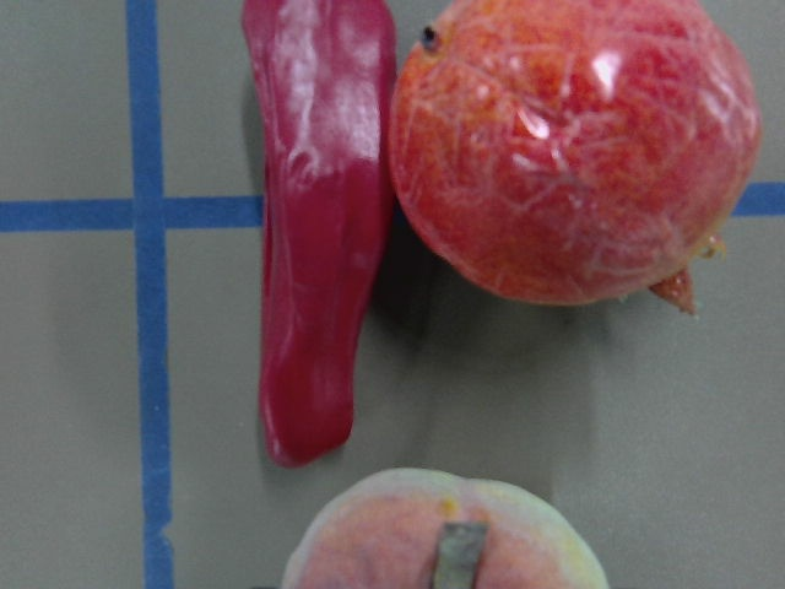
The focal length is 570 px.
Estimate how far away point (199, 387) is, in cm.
18.3
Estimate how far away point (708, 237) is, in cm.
11.3
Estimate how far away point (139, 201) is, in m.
0.181
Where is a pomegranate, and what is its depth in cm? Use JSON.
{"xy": [577, 138], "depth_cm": 9.7}
